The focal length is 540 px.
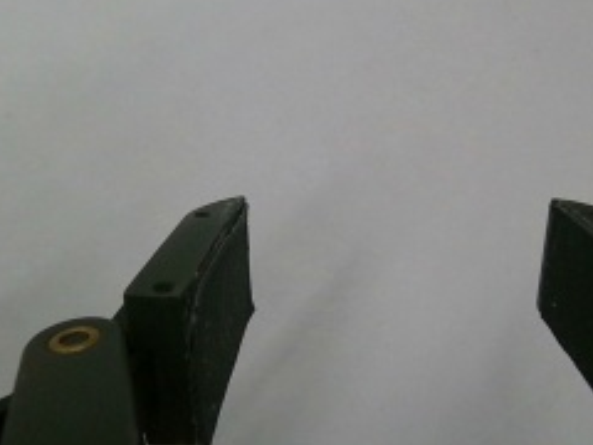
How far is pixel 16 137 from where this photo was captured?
0.178m

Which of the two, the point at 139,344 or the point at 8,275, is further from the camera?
the point at 8,275

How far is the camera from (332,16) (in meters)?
0.217

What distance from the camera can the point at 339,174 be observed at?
0.611 ft

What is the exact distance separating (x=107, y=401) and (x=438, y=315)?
0.128 metres

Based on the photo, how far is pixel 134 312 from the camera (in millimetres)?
74

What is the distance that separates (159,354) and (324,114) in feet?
0.452

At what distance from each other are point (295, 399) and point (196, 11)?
0.482ft

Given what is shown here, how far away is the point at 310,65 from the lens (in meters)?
0.205

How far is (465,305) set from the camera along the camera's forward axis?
17.2cm

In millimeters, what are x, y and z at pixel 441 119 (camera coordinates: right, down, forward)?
(56, -39, 202)

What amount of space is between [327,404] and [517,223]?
94mm

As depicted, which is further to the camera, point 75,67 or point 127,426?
point 75,67

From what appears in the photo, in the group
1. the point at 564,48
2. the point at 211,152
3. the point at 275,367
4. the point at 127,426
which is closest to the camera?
the point at 127,426

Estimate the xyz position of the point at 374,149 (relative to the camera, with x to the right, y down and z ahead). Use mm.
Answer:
(28, -26, 192)

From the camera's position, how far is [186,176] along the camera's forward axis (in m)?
0.179

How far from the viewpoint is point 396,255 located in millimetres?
176

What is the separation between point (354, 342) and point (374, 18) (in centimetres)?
13.4

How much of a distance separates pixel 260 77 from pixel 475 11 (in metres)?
0.104

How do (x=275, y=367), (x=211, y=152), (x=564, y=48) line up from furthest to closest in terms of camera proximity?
(x=564, y=48) → (x=211, y=152) → (x=275, y=367)

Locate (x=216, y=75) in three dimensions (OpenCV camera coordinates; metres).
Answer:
(-0.028, -0.053, 0.197)

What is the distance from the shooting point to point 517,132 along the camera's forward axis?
0.204 m

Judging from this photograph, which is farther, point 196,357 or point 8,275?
point 8,275
